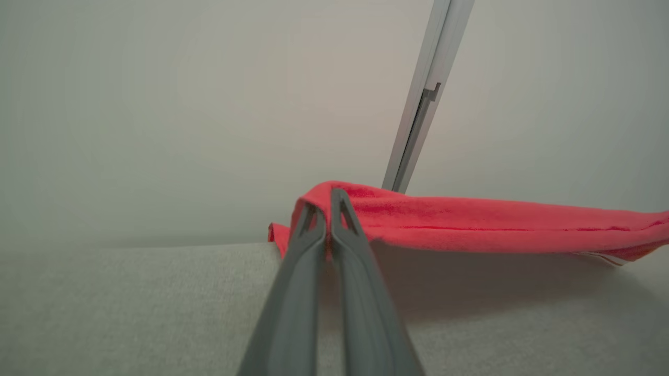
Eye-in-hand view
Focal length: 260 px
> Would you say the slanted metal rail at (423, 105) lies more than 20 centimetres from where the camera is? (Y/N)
Y.
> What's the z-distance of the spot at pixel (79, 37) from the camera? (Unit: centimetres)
It's 34.9 centimetres away.
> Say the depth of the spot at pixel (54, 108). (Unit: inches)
I'd estimate 15.3 inches.
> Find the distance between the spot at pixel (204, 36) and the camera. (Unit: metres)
The depth is 0.377 metres.
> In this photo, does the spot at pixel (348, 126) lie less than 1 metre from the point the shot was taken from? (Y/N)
Y.
